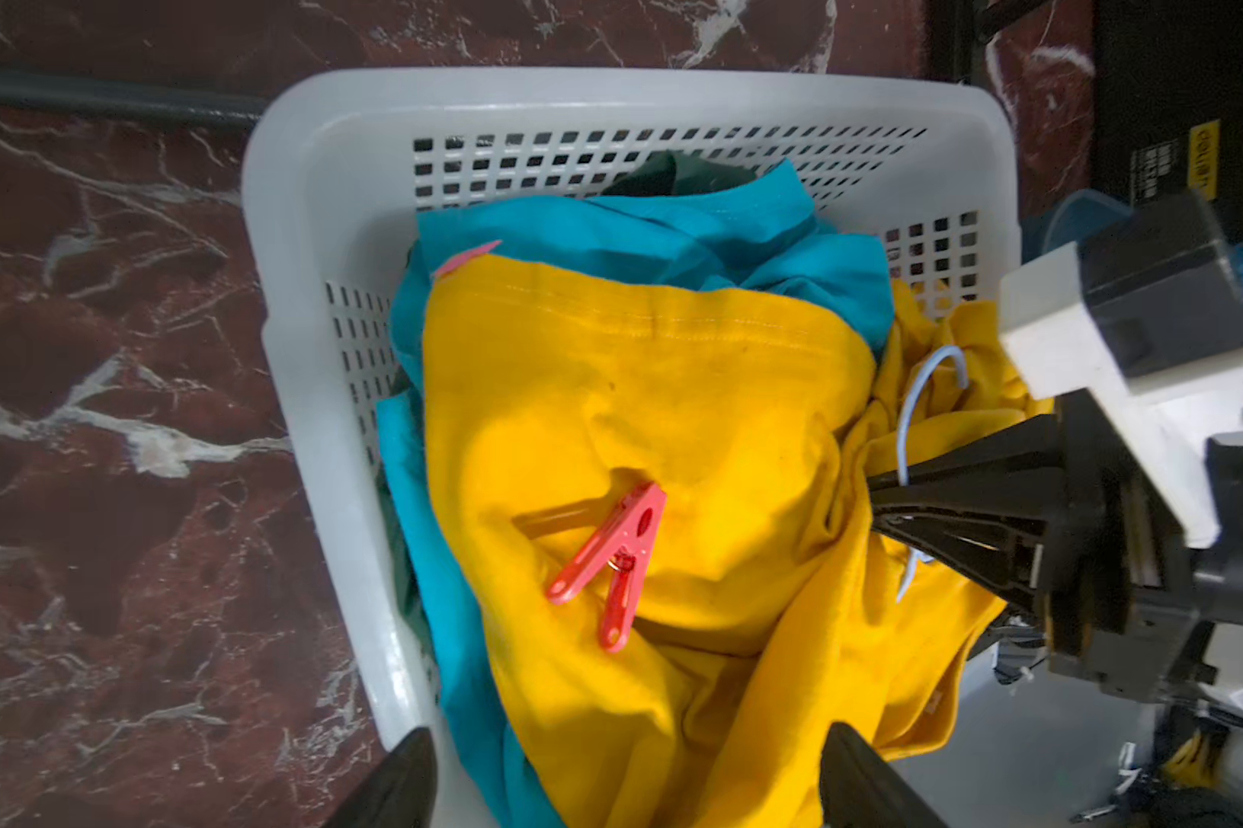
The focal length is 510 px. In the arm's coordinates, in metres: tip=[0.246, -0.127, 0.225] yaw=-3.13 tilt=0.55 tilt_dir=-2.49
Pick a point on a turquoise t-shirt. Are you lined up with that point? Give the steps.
Turquoise t-shirt: at (649, 237)
Where the gripper would land: (523, 589)
Offset right in the picture: about 0.073 m
Offset up in the picture: about 0.118 m
Picture right, in the arm's axes = (cos(yaw), sin(yaw)) = (cos(-3.13), sin(-3.13)) = (-1.000, -0.012)
Picture up, in the arm's axes = (-sin(yaw), cos(yaw)) = (0.012, -1.000)
Move = offset right * picture right + offset up * picture up = 0.073 * (-1.000, -0.012) + 0.118 * (0.012, -1.000) = (-0.072, -0.119) m
Goal = tip + move = (0.246, -0.127) + (-0.072, -0.119) = (0.174, -0.246) m
Length of the move = sqrt((-0.072)^2 + (-0.119)^2) = 0.139 m
Lined up (within 0.02 m)? 0.139 >= 0.02, so no
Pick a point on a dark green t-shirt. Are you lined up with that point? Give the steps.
Dark green t-shirt: at (667, 169)
Where the gripper would land: (523, 589)
Offset right in the picture: about 0.081 m
Offset up in the picture: about 0.145 m
Picture right, in the arm's axes = (cos(yaw), sin(yaw)) = (cos(-3.13), sin(-3.13)) = (-1.000, -0.012)
Picture up, in the arm's axes = (-sin(yaw), cos(yaw)) = (0.012, -1.000)
Move = offset right * picture right + offset up * picture up = 0.081 * (-1.000, -0.012) + 0.145 * (0.012, -1.000) = (-0.079, -0.146) m
Goal = tip + move = (0.246, -0.127) + (-0.079, -0.146) = (0.167, -0.273) m
Length of the move = sqrt((-0.079)^2 + (-0.146)^2) = 0.166 m
Lined up (within 0.02 m)? 0.166 >= 0.02, so no
